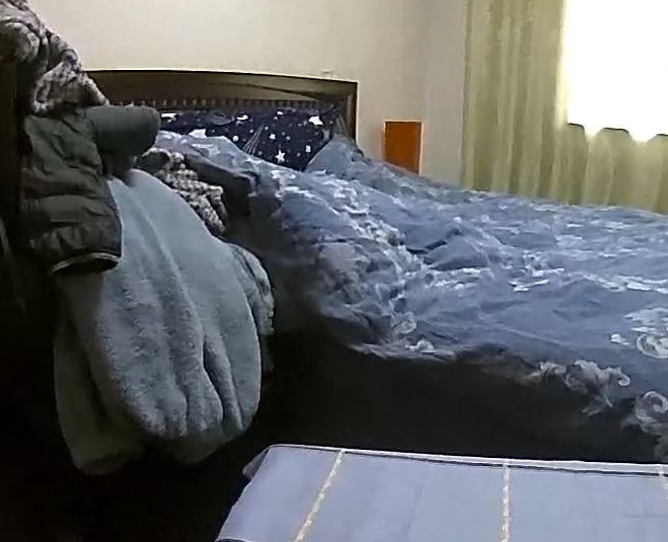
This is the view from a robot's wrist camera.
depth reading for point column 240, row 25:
8.5 feet.
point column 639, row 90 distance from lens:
9.6 feet.
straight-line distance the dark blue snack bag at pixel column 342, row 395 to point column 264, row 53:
Not in this picture.
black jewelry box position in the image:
Not found.
